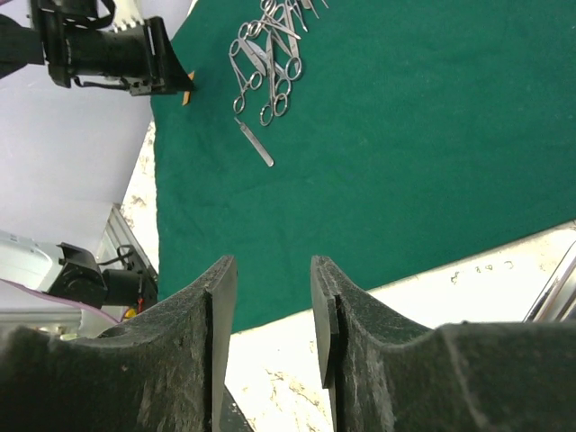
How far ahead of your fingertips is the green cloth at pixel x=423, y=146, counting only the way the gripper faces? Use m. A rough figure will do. Around 0.14 m to go.
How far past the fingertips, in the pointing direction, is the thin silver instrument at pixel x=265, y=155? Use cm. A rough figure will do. Looks like 25 cm.
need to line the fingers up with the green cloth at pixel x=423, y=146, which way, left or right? Right for the green cloth at pixel x=423, y=146.
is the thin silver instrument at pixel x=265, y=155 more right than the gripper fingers no
